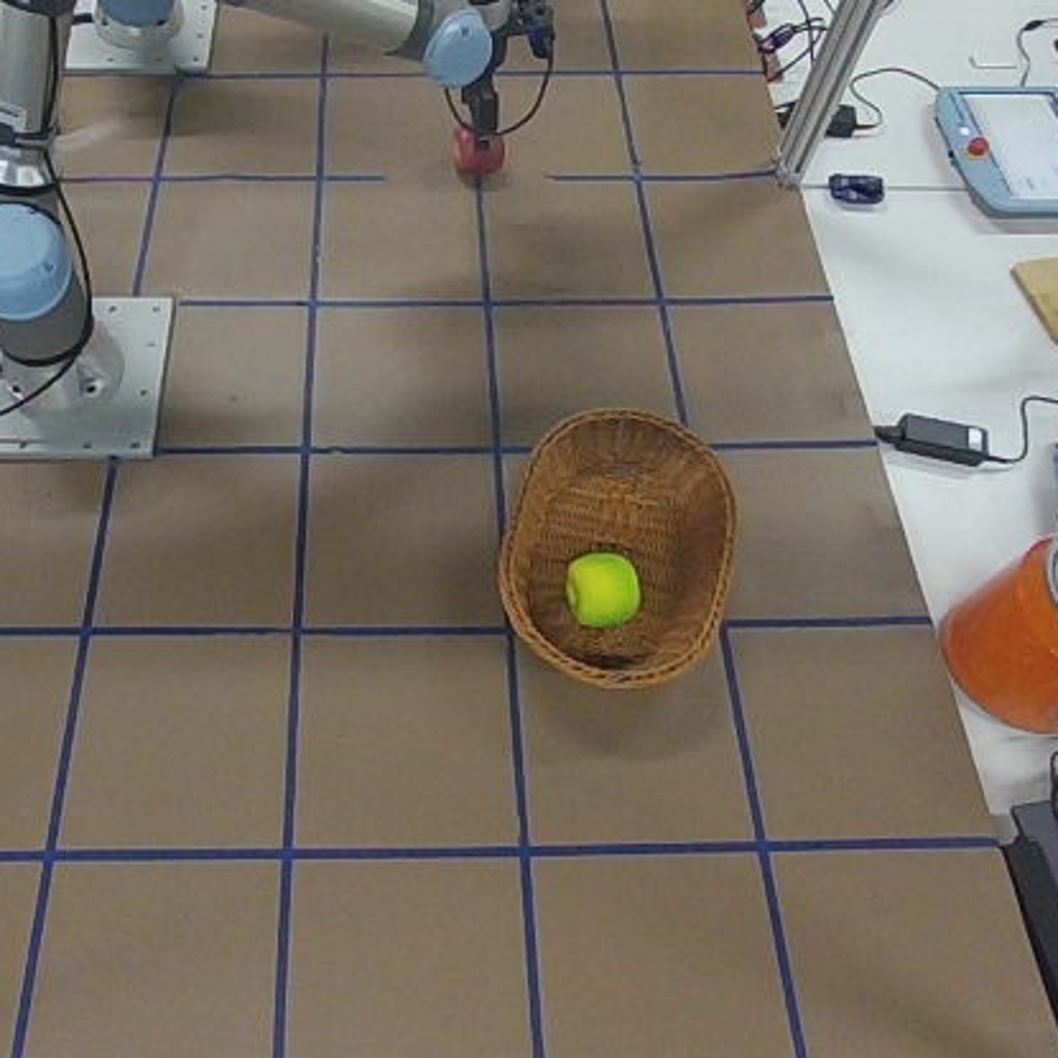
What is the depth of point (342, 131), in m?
1.471
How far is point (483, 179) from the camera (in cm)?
141.2
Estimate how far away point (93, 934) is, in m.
0.911
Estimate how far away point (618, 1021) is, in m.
0.870
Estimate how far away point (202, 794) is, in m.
0.976
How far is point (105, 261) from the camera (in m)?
1.342
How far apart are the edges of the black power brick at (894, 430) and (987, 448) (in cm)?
11.9
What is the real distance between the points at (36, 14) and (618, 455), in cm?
79.5
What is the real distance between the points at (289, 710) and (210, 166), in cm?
86.1
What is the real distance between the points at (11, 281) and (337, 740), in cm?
61.1
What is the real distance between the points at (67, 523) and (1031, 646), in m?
1.071
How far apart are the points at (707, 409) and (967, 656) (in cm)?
41.1
